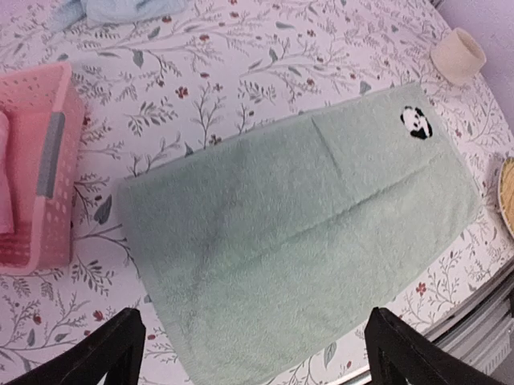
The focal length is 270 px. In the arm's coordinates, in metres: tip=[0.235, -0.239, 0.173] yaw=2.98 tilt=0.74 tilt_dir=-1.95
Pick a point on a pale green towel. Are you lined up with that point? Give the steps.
Pale green towel: pixel (270, 237)
Going straight down, the gripper lands at: (221, 288)
Gap right in the picture ≈ 0.050 m
Gap up in the picture ≈ 0.053 m
Picture right, in the arm's axes = (cos(yaw), sin(yaw)) = (cos(2.98), sin(2.98)) = (-0.987, 0.161)
Picture up, in the arm's axes = (-sin(yaw), cos(yaw)) = (-0.161, -0.987)
Move = gap right * picture right + gap up * picture up = 0.050 * (-0.987, 0.161) + 0.053 * (-0.161, -0.987) = (-0.058, -0.044) m
Target = tip + move = (0.235, -0.239) + (-0.058, -0.044) = (0.177, -0.283) m
Length of the move = sqrt((-0.058)^2 + (-0.044)^2) = 0.073 m
Lined up (within 0.02 m)? 0.073 >= 0.02, so no
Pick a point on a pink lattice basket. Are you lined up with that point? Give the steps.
Pink lattice basket: pixel (42, 104)
Going straight down, the gripper lands at: (221, 288)
Gap right in the picture ≈ -0.236 m
Gap up in the picture ≈ 0.197 m
Picture right, in the arm's axes = (cos(yaw), sin(yaw)) = (cos(2.98), sin(2.98)) = (-0.987, 0.161)
Picture up, in the arm's axes = (-sin(yaw), cos(yaw)) = (-0.161, -0.987)
Move = gap right * picture right + gap up * picture up = -0.236 * (-0.987, 0.161) + 0.197 * (-0.161, -0.987) = (0.201, -0.232) m
Target = tip + move = (0.235, -0.239) + (0.201, -0.232) = (0.436, -0.471) m
Length of the move = sqrt(0.201^2 + (-0.232)^2) = 0.307 m
Lined up (within 0.02 m)? 0.307 >= 0.02, so no
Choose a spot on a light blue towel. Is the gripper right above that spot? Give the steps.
Light blue towel: pixel (100, 11)
Going straight down, the gripper lands at: (221, 288)
Gap right in the picture ≈ -0.191 m
Gap up in the picture ≈ 0.344 m
Picture right, in the arm's axes = (cos(yaw), sin(yaw)) = (cos(2.98), sin(2.98)) = (-0.987, 0.161)
Picture up, in the arm's axes = (-sin(yaw), cos(yaw)) = (-0.161, -0.987)
Move = gap right * picture right + gap up * picture up = -0.191 * (-0.987, 0.161) + 0.344 * (-0.161, -0.987) = (0.133, -0.370) m
Target = tip + move = (0.235, -0.239) + (0.133, -0.370) = (0.368, -0.609) m
Length of the move = sqrt(0.133^2 + (-0.370)^2) = 0.393 m
Lined up (within 0.02 m)? 0.393 >= 0.02, so no
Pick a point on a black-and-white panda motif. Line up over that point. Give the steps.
Black-and-white panda motif: pixel (413, 118)
Going straight down, the gripper lands at: (221, 288)
Gap right in the picture ≈ 0.289 m
Gap up in the picture ≈ 0.231 m
Picture right, in the arm's axes = (cos(yaw), sin(yaw)) = (cos(2.98), sin(2.98)) = (-0.987, 0.161)
Picture up, in the arm's axes = (-sin(yaw), cos(yaw)) = (-0.161, -0.987)
Move = gap right * picture right + gap up * picture up = 0.289 * (-0.987, 0.161) + 0.231 * (-0.161, -0.987) = (-0.322, -0.181) m
Target = tip + move = (0.235, -0.239) + (-0.322, -0.181) = (-0.087, -0.420) m
Length of the move = sqrt((-0.322)^2 + (-0.181)^2) = 0.369 m
Lined up already (within 0.02 m)? 0.369 >= 0.02, so no
